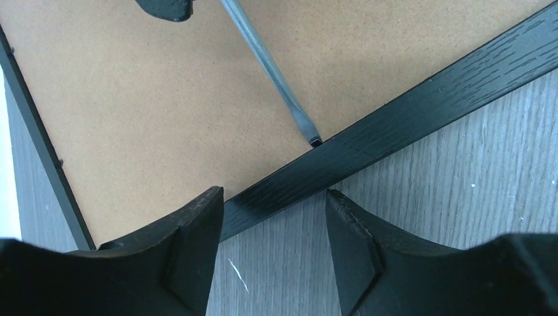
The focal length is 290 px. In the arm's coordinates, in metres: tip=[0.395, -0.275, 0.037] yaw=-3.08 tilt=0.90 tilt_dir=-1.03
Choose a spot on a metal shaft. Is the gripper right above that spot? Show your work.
Metal shaft: pixel (314, 137)
Going straight down, the gripper lands at: (274, 193)
Gap right in the image ≈ 0.022 m
Gap up in the image ≈ 0.029 m
Image right, in the arm's axes = (cos(yaw), sin(yaw)) = (cos(-3.08), sin(-3.08)) = (-0.998, -0.062)
Image up, in the arm's axes = (-sin(yaw), cos(yaw)) = (0.062, -0.998)
Move = gap right × image right + gap up × image up = 0.022 × (-0.998, -0.062) + 0.029 × (0.062, -0.998) = (-0.020, -0.030) m
Target = tip + move = (0.395, -0.275) + (-0.020, -0.030) = (0.375, -0.305) m
Distance to move = √((-0.020)² + (-0.030)²) = 0.036 m
Lined up (within 0.02 m)? 0.036 ≥ 0.02, so no
